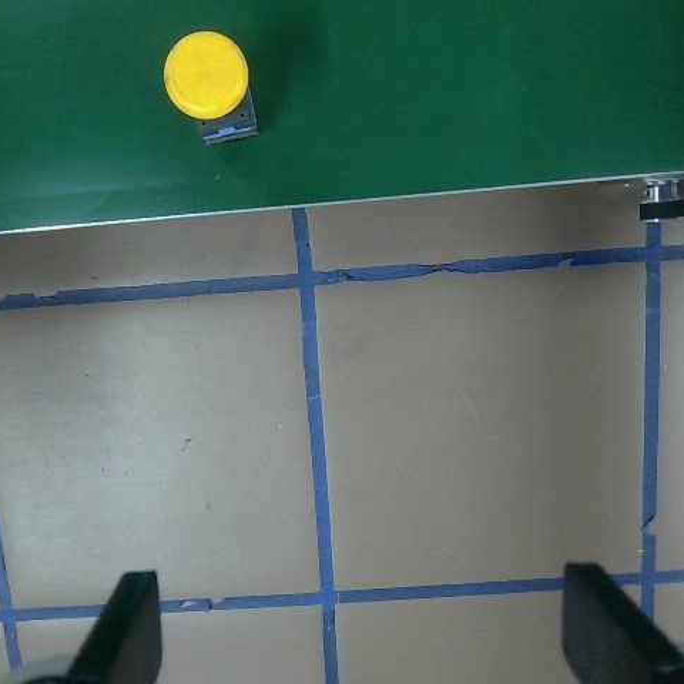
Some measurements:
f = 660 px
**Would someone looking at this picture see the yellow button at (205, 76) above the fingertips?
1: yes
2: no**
1

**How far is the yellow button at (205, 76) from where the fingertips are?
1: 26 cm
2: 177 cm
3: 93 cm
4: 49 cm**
1

